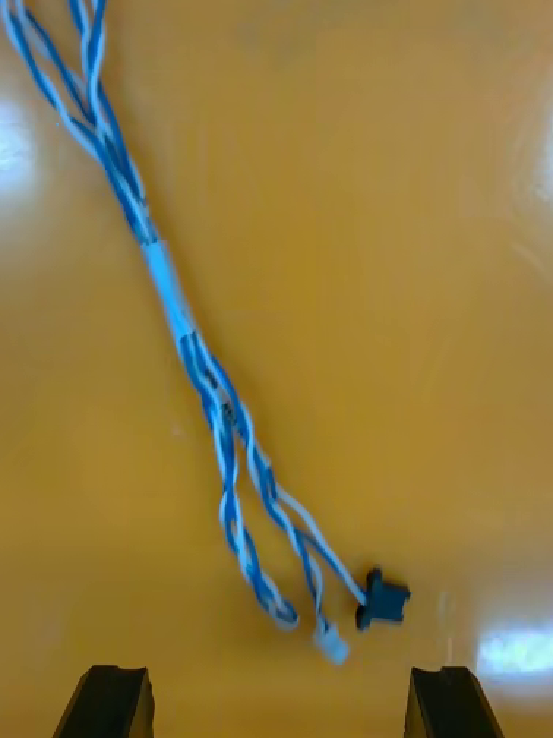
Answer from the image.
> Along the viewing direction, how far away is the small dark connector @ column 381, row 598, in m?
0.131 meters.
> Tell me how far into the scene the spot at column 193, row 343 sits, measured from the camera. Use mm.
117 millimeters.
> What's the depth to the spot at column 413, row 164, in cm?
11.2 centimeters.
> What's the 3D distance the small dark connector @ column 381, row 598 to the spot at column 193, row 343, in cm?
7.3 centimeters.
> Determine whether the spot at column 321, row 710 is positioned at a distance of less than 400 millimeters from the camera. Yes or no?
Yes.
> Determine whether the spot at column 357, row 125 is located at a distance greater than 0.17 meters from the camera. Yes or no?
No.
